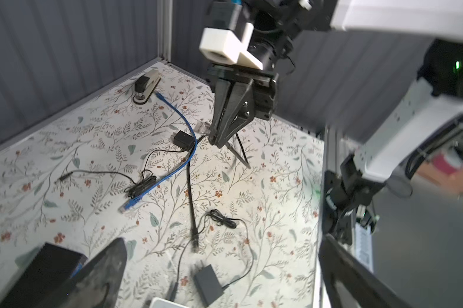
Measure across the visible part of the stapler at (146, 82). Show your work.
Physical span ≈ 13.9 cm
Endpoints: (134, 103), (155, 69)
Apparent span = √((155 − 134)² + (103 − 69)²) = 40 px
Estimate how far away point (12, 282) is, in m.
0.307
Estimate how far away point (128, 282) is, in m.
0.338
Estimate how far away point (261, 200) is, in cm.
49.8
